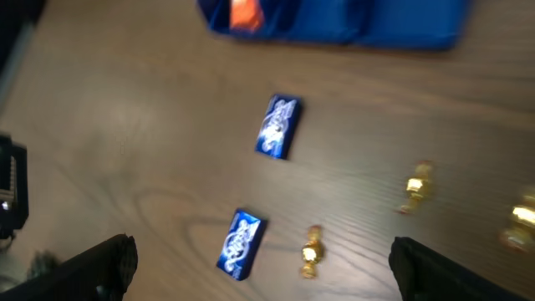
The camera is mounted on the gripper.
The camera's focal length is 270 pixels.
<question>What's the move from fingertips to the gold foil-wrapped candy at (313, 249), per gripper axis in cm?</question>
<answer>About 4.9 cm to the right, 16.2 cm down and 14.2 cm forward.</answer>
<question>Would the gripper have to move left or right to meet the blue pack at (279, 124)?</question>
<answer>My answer: right.</answer>
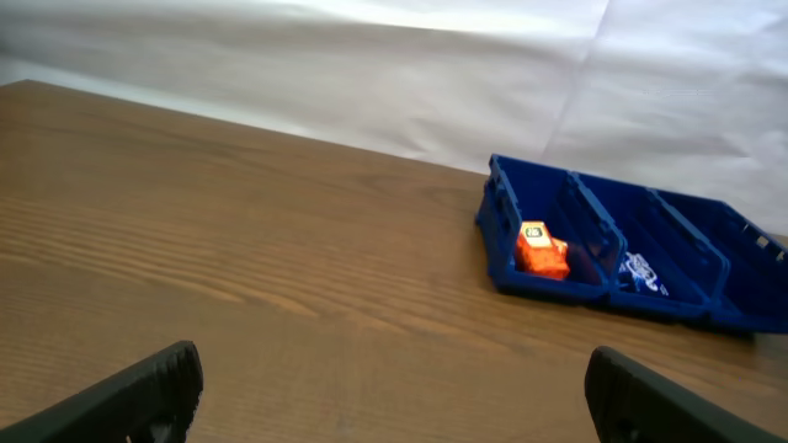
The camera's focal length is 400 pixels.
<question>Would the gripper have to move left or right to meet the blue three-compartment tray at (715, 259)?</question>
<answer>My answer: right.</answer>
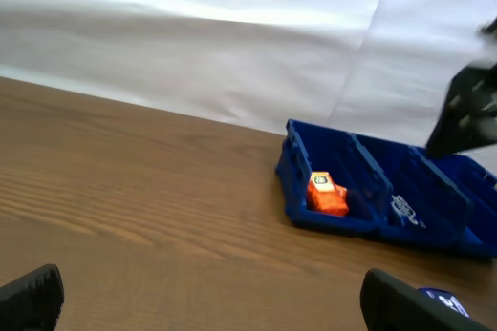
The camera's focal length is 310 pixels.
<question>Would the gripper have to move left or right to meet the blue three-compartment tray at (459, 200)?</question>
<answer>My answer: right.</answer>
